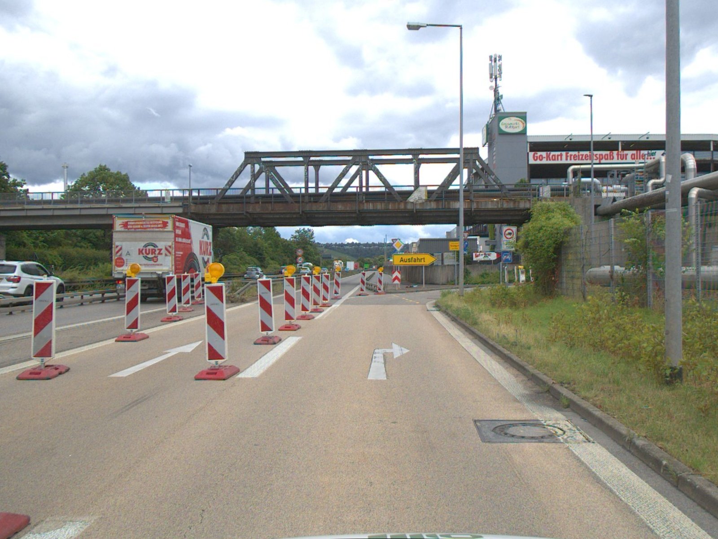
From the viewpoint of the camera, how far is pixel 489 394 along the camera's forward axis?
352 inches

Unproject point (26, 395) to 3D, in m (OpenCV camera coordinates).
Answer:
(-3.96, 1.43, 8.82)

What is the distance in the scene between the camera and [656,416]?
663 centimetres

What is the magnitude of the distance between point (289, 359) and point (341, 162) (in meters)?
60.6

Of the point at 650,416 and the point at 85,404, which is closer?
the point at 650,416

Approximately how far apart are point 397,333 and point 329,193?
155 feet

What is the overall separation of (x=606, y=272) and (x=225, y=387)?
50.2 feet

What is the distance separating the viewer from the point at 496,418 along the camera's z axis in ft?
24.7

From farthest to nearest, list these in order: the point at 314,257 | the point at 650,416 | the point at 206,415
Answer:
the point at 314,257
the point at 206,415
the point at 650,416

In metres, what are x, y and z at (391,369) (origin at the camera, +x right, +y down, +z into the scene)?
(0.50, 1.47, 11.20)

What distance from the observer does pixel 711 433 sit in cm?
589

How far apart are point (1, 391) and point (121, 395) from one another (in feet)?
5.53

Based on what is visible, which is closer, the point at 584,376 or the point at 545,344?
the point at 584,376

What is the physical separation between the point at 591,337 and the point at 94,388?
805 centimetres

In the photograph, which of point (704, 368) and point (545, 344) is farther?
point (545, 344)

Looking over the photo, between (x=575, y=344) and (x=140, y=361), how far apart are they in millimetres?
7317

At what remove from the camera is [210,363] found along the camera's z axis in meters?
11.8

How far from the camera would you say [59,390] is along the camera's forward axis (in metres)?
9.23

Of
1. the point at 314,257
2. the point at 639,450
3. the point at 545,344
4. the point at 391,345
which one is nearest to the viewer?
the point at 639,450

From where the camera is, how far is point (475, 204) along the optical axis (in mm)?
62335

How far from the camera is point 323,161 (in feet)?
236

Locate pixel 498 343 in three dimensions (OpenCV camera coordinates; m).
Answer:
(2.70, 1.36, 13.91)

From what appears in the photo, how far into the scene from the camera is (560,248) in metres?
26.6
